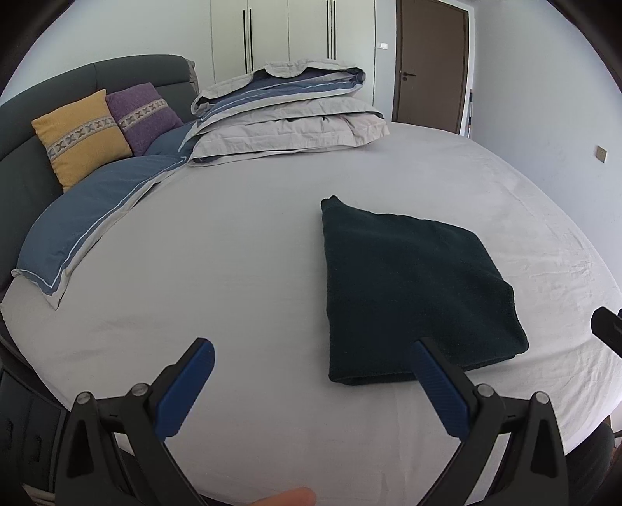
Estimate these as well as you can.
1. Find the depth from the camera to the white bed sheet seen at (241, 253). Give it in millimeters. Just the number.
342
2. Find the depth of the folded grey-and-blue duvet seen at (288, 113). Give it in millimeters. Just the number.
644
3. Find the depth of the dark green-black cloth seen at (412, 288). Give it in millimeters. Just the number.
235
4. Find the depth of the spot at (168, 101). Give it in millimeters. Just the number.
940
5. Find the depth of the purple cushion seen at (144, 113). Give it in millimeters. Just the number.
702
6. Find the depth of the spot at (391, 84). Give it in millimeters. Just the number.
1917
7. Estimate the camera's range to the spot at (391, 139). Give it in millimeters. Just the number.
848
